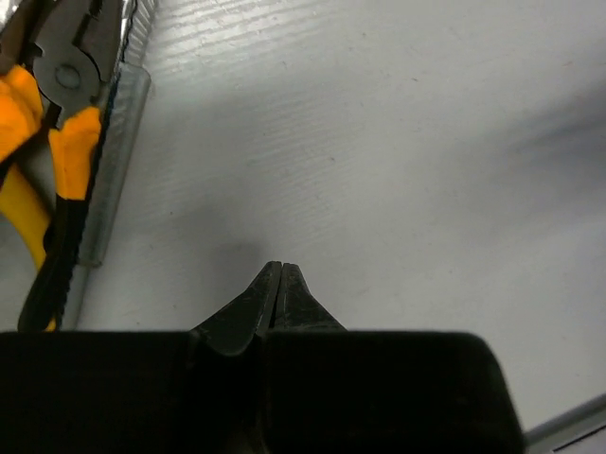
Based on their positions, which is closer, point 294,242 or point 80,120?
point 80,120

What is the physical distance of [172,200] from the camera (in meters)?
0.177

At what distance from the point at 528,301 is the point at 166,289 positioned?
24.6cm

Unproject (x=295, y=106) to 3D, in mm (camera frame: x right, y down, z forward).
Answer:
(0, -58, 174)

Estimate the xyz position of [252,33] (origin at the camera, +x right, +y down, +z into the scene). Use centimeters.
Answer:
(-1.9, -8.5, 15.9)

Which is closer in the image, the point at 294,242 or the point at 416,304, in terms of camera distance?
the point at 294,242

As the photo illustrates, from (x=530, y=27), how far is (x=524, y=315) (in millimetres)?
190

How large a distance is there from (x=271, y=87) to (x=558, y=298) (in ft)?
0.840

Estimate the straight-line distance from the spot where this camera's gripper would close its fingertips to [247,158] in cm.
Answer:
6.1

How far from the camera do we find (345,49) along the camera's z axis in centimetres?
17.1

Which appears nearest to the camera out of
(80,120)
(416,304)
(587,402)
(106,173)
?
(80,120)

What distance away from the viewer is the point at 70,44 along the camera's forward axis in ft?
0.436

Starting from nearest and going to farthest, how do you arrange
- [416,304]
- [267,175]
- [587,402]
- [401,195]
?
1. [267,175]
2. [401,195]
3. [416,304]
4. [587,402]

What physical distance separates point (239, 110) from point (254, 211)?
1.94 inches

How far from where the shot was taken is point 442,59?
0.602ft

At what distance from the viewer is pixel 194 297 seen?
0.198m

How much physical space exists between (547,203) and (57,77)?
27.0 cm

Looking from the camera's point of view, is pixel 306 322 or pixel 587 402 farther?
pixel 587 402

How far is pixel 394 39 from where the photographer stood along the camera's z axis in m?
0.174

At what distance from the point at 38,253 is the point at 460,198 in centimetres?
21.5

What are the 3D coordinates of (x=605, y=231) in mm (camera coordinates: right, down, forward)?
(216, 0, 257)

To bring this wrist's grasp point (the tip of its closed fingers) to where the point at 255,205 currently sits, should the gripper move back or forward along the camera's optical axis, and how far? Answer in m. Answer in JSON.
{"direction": "forward", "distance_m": 0.038}

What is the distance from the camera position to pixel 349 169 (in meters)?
0.193

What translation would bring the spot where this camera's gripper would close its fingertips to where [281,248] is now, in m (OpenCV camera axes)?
(-0.002, -0.007, 0.050)

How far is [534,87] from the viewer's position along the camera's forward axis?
20.2cm

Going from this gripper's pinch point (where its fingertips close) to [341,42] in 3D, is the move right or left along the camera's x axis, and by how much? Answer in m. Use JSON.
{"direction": "right", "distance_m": 0.026}

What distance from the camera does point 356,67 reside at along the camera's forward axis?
6.88 inches
